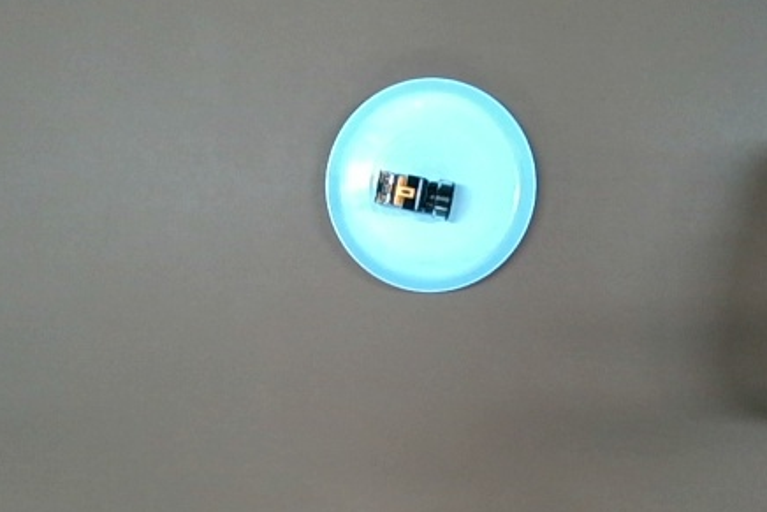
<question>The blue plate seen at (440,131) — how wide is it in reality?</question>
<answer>Close to 18.6 cm.</answer>
